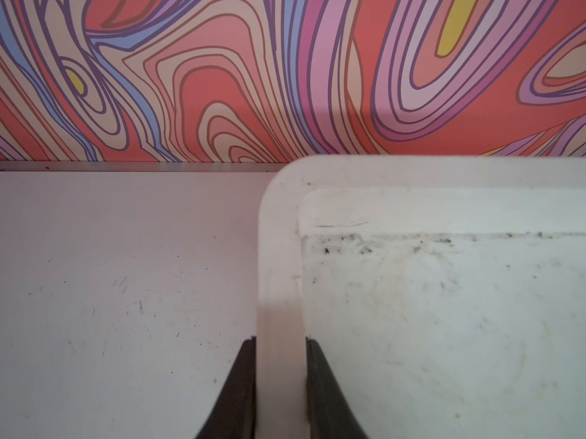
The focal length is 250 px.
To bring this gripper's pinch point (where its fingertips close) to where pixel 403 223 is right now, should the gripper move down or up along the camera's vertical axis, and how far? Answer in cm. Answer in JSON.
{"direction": "up", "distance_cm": 4.7}

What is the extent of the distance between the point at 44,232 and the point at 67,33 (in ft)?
0.85

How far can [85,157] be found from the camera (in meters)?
0.42

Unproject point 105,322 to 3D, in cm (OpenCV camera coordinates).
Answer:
(-24.3, 12.5, 30.6)

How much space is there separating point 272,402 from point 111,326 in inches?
13.09

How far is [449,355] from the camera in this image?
0.12 meters

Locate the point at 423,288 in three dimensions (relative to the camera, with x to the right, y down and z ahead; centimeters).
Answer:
(6.4, 3.1, 12.5)

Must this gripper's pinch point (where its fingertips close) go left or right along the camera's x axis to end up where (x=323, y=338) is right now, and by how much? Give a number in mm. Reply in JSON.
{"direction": "right", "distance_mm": 19}

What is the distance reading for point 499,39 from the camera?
0.32 metres

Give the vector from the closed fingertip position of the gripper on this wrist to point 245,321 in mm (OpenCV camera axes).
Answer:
(-58, 77, 229)

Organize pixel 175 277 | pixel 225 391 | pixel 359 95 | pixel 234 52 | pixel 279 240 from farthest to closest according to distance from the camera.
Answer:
pixel 359 95 → pixel 175 277 → pixel 234 52 → pixel 279 240 → pixel 225 391

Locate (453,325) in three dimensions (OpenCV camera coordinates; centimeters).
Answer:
(7.6, 4.7, 12.2)

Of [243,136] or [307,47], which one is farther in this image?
[243,136]

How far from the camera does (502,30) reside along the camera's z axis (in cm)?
31.0

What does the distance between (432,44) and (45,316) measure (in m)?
0.59

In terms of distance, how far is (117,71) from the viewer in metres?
0.30

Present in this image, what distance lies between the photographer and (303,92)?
352mm

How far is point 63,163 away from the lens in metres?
0.41

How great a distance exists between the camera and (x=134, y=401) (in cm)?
27.6

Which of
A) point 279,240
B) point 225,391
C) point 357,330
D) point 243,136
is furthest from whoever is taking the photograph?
point 243,136

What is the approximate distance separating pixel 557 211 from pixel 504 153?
47.3cm

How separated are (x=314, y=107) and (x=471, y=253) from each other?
0.30 meters

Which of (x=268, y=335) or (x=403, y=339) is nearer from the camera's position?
(x=268, y=335)

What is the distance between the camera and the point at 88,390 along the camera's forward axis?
0.900ft

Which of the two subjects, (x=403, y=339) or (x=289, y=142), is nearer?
(x=403, y=339)

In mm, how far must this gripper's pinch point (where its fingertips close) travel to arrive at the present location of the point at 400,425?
62
